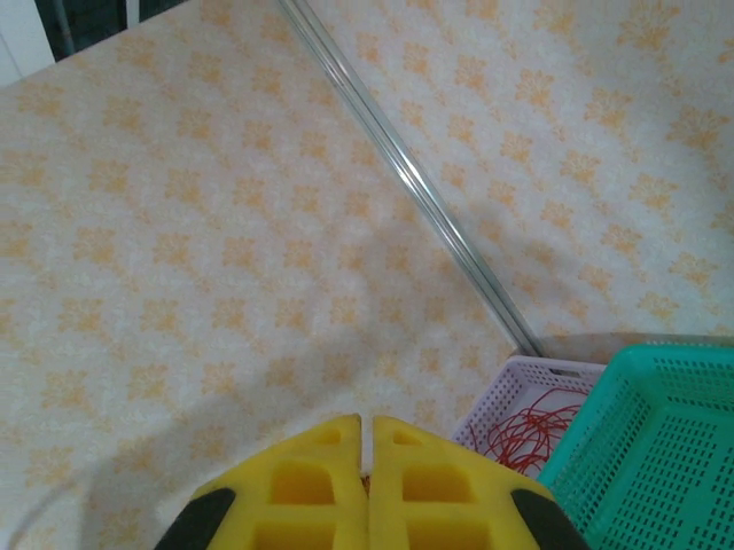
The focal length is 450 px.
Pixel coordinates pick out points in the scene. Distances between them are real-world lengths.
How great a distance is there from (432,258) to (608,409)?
1.247ft

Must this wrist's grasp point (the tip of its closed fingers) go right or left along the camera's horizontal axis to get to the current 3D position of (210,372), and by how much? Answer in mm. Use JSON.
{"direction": "left", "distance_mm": 234}

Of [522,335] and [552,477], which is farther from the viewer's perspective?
[522,335]

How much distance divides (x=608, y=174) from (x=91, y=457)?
2.497 feet

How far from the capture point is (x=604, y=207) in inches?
24.12

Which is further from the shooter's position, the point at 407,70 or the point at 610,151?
the point at 407,70

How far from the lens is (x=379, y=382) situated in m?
0.777

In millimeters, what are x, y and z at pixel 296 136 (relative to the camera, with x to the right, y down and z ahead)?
(-124, -222, 740)

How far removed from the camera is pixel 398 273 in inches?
32.00

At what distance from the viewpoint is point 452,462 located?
7.1 cm

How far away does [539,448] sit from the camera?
77.6 cm

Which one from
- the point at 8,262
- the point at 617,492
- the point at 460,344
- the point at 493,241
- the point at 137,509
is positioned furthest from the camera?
the point at 460,344

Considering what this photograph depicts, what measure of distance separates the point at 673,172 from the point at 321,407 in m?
0.585

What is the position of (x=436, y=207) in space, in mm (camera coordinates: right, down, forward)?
(121, -118, 836)

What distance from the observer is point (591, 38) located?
0.485 metres

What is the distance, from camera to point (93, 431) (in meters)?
0.575

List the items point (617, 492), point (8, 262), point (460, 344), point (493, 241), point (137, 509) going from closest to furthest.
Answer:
point (8, 262)
point (137, 509)
point (617, 492)
point (493, 241)
point (460, 344)

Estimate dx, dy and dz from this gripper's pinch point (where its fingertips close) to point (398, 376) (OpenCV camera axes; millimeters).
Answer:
(47, 152, 703)

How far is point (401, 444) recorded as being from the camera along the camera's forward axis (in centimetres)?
7.9

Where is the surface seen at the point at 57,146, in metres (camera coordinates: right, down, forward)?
(-0.411, -0.164, 0.582)

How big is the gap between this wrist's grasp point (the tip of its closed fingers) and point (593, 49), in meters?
0.543

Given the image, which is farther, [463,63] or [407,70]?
[407,70]

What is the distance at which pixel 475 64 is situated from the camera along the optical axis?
60.2 cm

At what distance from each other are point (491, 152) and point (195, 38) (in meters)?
0.483

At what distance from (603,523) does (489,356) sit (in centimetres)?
34.7

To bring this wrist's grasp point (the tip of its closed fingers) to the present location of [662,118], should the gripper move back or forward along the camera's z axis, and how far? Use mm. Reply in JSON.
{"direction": "forward", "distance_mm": 395}

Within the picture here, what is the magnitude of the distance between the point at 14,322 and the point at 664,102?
31.32 inches
